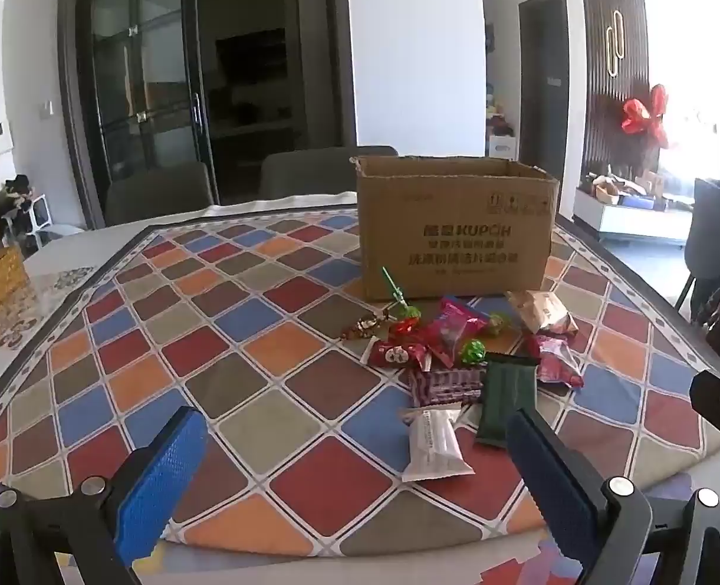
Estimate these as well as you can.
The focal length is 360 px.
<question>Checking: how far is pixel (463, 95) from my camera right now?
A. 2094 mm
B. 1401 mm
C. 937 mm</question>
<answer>B</answer>
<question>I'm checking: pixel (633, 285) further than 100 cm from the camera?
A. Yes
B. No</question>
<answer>B</answer>
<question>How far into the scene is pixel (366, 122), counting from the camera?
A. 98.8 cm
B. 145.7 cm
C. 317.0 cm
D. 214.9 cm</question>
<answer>B</answer>
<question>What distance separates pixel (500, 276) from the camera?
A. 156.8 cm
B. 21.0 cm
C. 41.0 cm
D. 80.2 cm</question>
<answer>C</answer>
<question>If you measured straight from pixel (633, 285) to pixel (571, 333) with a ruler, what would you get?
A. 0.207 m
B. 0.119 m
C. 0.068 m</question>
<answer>A</answer>
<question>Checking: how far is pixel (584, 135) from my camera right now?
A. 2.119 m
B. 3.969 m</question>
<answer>A</answer>
